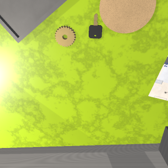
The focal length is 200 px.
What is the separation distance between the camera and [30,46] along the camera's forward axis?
39.8cm

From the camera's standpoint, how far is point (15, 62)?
42.3cm

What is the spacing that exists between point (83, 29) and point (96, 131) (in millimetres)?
256

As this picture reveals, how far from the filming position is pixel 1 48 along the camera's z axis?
408 millimetres

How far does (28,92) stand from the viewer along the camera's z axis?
1.514 feet

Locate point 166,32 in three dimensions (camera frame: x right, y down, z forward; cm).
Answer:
(14.1, -8.8, 35.6)

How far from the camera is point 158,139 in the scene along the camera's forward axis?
488 millimetres

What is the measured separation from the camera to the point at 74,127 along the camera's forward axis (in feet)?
1.65

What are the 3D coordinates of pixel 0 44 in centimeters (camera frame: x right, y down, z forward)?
(-17.4, -8.3, 40.4)

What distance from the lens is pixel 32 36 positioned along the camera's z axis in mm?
387

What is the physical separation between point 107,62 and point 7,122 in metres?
0.32

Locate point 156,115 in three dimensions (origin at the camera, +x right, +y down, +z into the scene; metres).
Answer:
(0.158, 0.070, 0.452)

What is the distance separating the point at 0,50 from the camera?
41.1cm

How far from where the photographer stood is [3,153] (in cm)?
82.3
